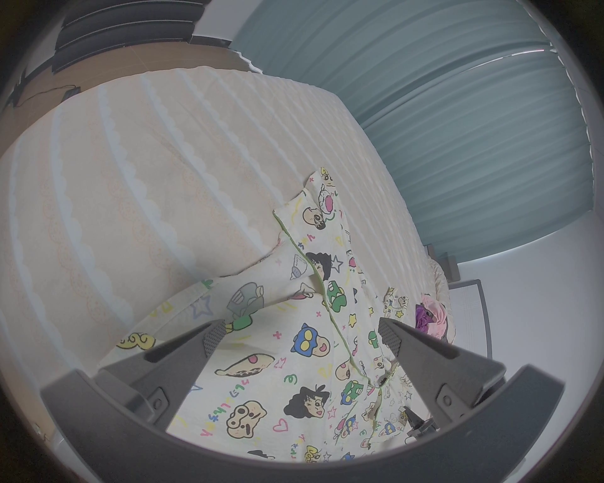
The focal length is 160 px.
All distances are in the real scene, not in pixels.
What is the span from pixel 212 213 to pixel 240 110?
223 millimetres

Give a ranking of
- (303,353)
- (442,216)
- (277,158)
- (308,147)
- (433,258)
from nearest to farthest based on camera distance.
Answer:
(303,353) → (277,158) → (308,147) → (442,216) → (433,258)

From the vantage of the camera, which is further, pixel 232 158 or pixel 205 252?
pixel 232 158

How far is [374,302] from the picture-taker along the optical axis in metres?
0.331

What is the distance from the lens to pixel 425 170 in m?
1.076

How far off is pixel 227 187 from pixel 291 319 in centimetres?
17.6

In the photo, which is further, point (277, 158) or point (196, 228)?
point (277, 158)

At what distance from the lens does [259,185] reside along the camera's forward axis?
0.225m

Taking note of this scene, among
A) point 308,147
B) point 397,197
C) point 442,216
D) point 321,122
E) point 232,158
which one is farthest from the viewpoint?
point 442,216

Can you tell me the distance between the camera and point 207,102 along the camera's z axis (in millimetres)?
199

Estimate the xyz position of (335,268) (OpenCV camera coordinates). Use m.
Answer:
(0.055, 0.043, 0.254)

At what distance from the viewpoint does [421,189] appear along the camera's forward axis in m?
1.187

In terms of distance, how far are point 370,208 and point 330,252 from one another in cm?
31.1

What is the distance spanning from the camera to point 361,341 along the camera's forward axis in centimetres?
26.3

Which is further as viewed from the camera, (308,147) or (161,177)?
(308,147)

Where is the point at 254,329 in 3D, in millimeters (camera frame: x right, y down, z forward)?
(-45, 86, 143)

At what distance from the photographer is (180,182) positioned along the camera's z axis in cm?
15.1

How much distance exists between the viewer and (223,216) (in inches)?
6.99

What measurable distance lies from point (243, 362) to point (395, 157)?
153.9 cm

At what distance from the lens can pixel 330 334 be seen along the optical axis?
0.658ft

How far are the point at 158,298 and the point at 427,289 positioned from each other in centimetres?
121.4

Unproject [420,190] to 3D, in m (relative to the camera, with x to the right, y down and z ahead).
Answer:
(1.050, -0.440, 1.196)

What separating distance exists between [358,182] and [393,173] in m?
1.041
